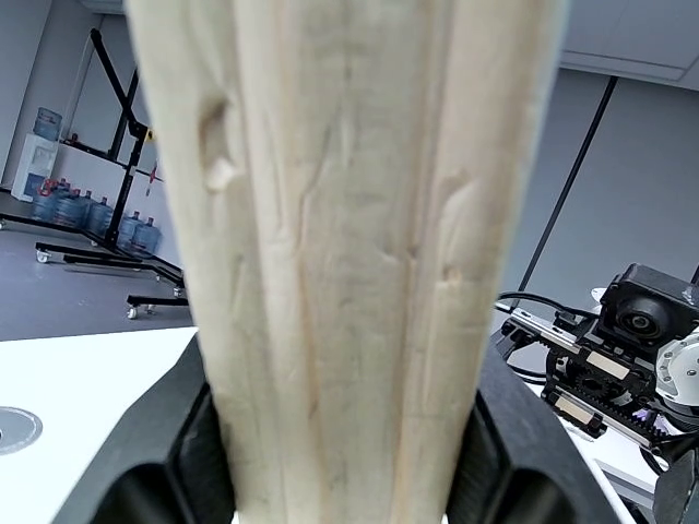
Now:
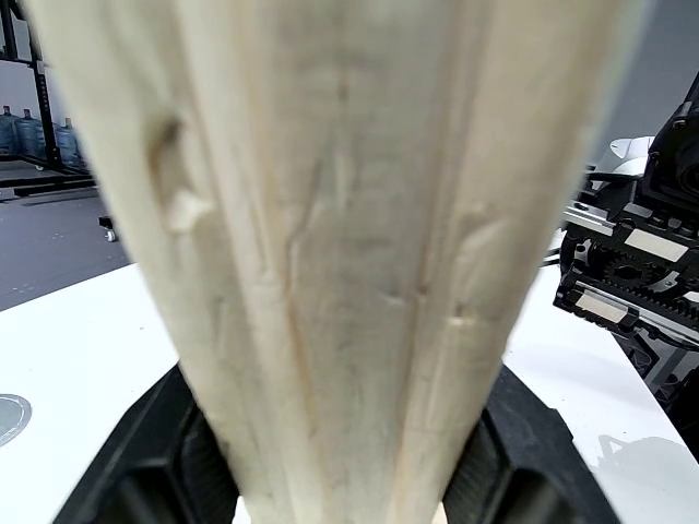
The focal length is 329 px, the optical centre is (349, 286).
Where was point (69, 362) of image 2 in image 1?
[88, 398]
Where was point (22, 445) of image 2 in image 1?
[25, 458]
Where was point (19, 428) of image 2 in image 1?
[27, 442]
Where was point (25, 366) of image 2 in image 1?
[50, 390]
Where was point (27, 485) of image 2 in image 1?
[19, 495]
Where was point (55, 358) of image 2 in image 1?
[77, 391]
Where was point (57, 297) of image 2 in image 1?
[94, 341]
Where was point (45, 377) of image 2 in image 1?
[64, 404]
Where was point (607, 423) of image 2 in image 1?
out of view
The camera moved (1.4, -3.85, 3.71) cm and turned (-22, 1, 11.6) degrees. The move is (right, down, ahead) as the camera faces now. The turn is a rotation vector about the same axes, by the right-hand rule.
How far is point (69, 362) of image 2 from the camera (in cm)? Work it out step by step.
In image 1: (88, 398)
Lens distortion: small
Without the rotation = (88, 398) rotated by (22, -1, -11.6) degrees = (114, 316)
Parallax in y = 316 - 362 = -46 px
Pixels from centre = 316 - 286 = 30 px
Depth = (focal length * move down - pixels from centre * move ahead) / parallax = (329 * (-3.85) - 30 * 3.71) / (-46) = (-1266.65 - 111.3) / (-46) = -1377.95 / (-46) = 30.0 cm
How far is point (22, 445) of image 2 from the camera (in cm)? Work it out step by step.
In image 1: (25, 458)
Lens distortion: small
Without the rotation = (25, 458) rotated by (22, -1, -11.6) degrees = (85, 372)
Parallax in y = 372 - 445 = -73 px
Pixels from centre = 372 - 286 = 86 px
Depth = (focal length * move down - pixels from centre * move ahead) / parallax = (329 * (-3.85) - 86 * 3.71) / (-73) = (-1266.65 - 319.06) / (-73) = -1585.71 / (-73) = 21.7 cm
